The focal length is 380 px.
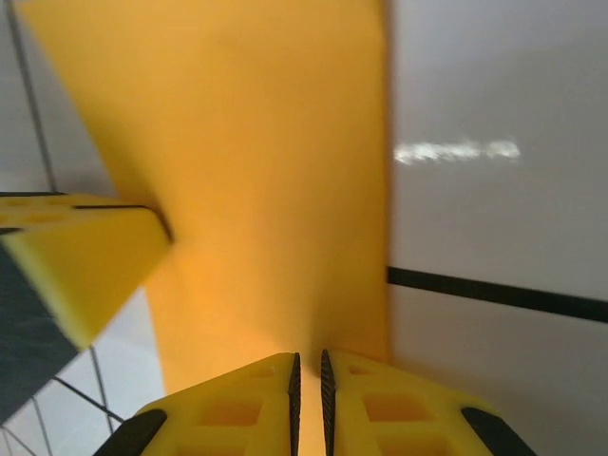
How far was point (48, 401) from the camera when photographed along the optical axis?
23.5cm

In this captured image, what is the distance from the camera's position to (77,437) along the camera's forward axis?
0.224 meters

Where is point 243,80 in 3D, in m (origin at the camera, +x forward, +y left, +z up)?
(0.087, 0.014, 0.035)

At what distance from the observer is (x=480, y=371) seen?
3.01 inches

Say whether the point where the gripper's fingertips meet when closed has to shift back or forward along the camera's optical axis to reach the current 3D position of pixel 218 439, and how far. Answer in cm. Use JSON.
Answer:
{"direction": "back", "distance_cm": 3.6}

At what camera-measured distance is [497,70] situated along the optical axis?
0.201ft

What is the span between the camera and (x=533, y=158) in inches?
2.43

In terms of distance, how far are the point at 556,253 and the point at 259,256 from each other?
0.065 m

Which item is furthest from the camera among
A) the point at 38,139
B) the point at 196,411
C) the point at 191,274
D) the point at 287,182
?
the point at 38,139

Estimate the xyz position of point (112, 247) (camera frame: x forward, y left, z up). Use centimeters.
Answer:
(10.3, 5.3, -0.4)

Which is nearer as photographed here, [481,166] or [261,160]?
[481,166]

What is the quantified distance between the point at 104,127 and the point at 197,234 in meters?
0.052

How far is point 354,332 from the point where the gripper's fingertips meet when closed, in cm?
1.5

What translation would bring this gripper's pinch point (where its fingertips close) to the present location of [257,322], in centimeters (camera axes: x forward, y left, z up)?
(1.3, 1.5, 0.9)

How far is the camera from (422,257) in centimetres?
7.7

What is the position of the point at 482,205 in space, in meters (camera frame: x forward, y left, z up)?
(0.068, -0.033, 0.005)

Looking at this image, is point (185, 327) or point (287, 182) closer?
point (287, 182)

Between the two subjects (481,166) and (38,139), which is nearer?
(481,166)

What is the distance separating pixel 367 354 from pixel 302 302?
0.066 ft

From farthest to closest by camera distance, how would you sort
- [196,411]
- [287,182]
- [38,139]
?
[38,139] > [287,182] > [196,411]

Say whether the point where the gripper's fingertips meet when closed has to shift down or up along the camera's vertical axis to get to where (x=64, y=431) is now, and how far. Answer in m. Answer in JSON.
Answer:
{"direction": "down", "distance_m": 0.091}

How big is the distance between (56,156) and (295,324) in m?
0.121

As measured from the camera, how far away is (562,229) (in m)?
0.062

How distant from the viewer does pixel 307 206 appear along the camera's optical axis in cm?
8.7

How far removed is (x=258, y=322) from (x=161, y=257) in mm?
39

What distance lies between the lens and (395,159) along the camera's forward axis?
74 mm

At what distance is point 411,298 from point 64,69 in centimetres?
13.7
